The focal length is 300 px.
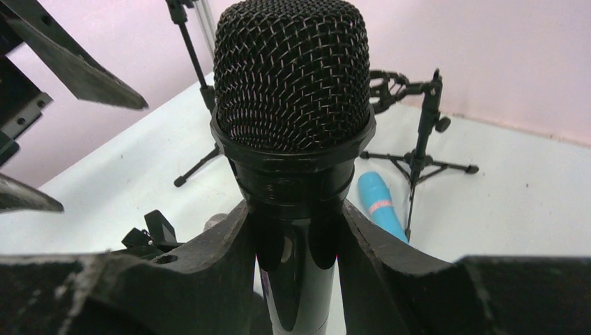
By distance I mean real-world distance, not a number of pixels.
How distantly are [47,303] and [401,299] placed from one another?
0.167ft

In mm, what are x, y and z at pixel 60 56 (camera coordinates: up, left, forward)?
(80, 169, 211)

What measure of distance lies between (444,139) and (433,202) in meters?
0.161

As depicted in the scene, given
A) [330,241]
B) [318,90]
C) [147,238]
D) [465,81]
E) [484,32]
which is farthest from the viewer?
[465,81]

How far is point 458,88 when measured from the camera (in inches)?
23.63

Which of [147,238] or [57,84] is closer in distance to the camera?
[147,238]

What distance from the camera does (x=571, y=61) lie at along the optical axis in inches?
18.72

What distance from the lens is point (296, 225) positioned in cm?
10.0

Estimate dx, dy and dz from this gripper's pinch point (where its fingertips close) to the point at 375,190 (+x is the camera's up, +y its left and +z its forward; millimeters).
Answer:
(-15, -118, 307)

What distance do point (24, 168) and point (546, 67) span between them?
40.62 inches

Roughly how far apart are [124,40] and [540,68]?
868 millimetres

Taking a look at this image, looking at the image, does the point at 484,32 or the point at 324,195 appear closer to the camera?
the point at 324,195

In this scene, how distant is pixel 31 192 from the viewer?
0.173m

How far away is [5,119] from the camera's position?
21.9cm

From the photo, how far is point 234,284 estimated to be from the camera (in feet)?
0.259

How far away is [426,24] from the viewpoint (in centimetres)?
55.6

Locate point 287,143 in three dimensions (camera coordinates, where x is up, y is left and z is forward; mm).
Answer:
(7, 3, 79)

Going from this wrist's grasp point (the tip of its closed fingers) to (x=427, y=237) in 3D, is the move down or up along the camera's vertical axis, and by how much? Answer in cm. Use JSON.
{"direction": "down", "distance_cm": 8.3}

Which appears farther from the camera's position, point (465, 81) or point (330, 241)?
point (465, 81)

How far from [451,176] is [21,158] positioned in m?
0.859

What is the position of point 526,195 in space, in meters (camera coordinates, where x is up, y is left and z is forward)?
(-0.041, -0.358, 0.464)

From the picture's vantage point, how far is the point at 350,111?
7.9 cm

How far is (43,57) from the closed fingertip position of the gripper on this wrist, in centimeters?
22.2

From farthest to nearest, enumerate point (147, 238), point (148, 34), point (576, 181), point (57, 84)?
point (148, 34)
point (57, 84)
point (576, 181)
point (147, 238)

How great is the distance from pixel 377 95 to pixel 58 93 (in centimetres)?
67.3

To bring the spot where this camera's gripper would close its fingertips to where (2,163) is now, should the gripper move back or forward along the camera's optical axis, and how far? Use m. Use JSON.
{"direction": "forward", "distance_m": 0.062}

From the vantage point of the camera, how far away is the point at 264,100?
0.076 m
